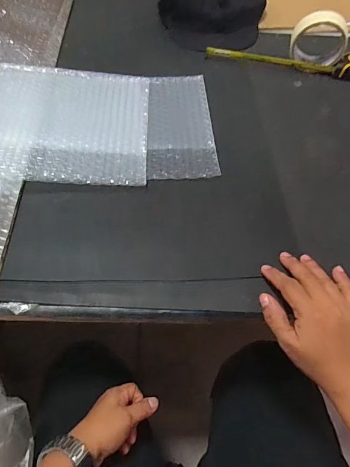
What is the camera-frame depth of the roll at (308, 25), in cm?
61.8
